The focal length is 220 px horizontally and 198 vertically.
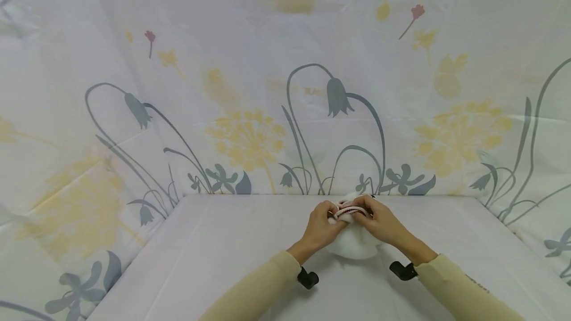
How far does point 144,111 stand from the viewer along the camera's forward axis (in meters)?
0.629

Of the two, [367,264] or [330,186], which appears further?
[330,186]

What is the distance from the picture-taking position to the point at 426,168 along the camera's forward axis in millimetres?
646

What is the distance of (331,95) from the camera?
0.562 m

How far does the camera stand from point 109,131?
0.535m

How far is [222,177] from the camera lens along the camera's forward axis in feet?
2.572

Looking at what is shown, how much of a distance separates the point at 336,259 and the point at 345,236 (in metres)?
0.075

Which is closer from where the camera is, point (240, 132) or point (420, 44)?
point (420, 44)

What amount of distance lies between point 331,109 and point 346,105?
0.039m

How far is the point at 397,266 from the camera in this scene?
17.75 inches

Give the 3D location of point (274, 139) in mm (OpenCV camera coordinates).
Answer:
(-25, -72, 664)

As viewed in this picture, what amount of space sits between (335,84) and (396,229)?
15.59 inches

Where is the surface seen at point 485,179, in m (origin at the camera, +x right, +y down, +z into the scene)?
(0.618, 0.061, 0.660)

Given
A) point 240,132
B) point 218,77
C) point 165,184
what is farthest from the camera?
point 165,184

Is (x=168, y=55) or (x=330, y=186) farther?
(x=330, y=186)

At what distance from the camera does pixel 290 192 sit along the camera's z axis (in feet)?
2.606

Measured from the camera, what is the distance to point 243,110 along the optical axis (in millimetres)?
624

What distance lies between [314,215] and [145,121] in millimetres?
566

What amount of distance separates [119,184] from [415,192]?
89.4cm

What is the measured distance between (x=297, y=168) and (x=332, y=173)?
0.117 m

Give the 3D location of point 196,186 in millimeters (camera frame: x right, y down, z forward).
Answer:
(-333, 107, 827)

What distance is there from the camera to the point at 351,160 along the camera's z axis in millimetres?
676

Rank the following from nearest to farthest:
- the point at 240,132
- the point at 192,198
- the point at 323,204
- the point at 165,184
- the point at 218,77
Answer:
the point at 323,204 < the point at 218,77 < the point at 240,132 < the point at 165,184 < the point at 192,198
